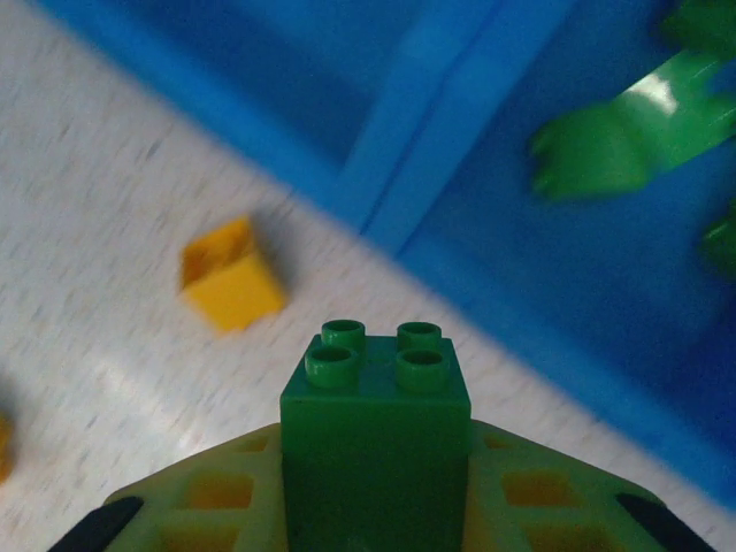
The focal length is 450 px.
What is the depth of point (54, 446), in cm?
20.0
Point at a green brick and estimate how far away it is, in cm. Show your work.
Location: (376, 414)
Opposite edges: (282, 436), (469, 436)
Span in pixels = 469 - 282 = 187 px
Actual span ~ 3.0 cm
Depth = focal length * actual span / span in pixels = 450 * 3.0 / 187 = 7.2 cm
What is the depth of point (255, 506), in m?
0.06
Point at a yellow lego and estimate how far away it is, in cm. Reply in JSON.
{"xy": [228, 281], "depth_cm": 17.0}
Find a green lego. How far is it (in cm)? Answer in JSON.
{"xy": [702, 25], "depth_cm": 17.0}
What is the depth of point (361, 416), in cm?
7.1
